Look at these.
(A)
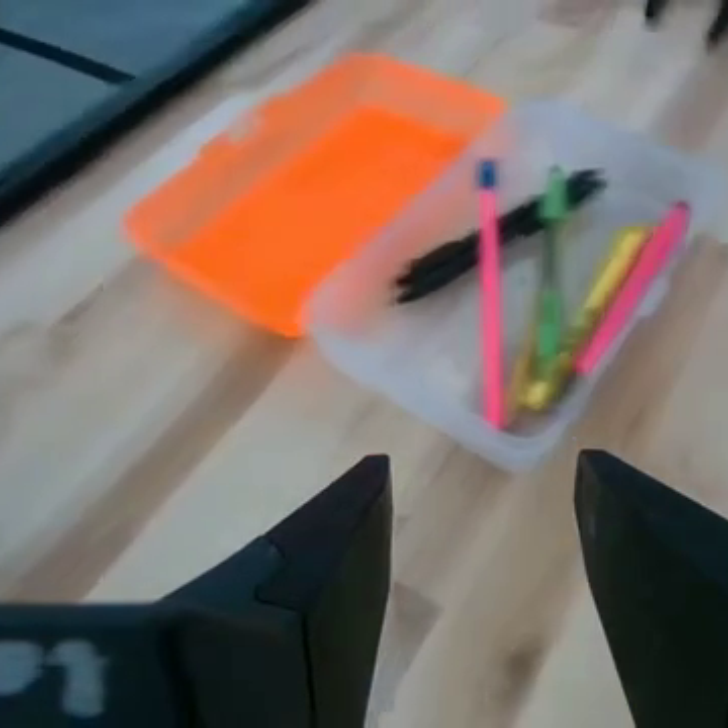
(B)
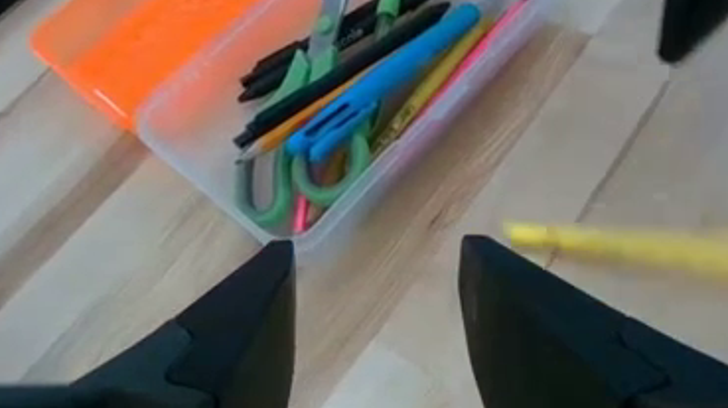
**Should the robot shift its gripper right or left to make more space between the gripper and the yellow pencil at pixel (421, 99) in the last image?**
left

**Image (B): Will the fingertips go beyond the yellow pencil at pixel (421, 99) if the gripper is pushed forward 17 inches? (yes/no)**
yes

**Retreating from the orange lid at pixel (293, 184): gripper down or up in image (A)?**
down

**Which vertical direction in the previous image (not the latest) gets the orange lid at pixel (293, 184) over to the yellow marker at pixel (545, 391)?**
down

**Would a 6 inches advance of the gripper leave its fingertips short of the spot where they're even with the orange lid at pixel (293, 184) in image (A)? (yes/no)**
yes

